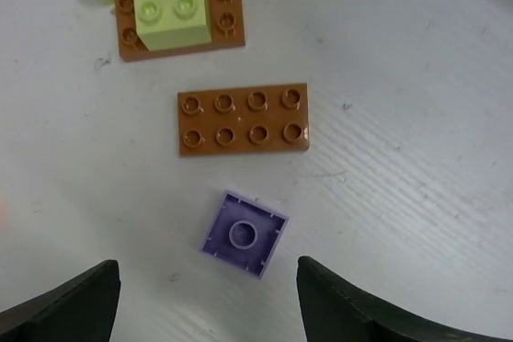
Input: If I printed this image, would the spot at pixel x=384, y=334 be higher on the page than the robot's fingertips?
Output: no
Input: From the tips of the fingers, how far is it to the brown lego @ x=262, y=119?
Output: 7.6 centimetres
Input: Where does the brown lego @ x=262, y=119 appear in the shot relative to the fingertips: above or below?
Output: above
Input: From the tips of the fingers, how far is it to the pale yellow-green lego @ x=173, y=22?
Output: 10.7 centimetres
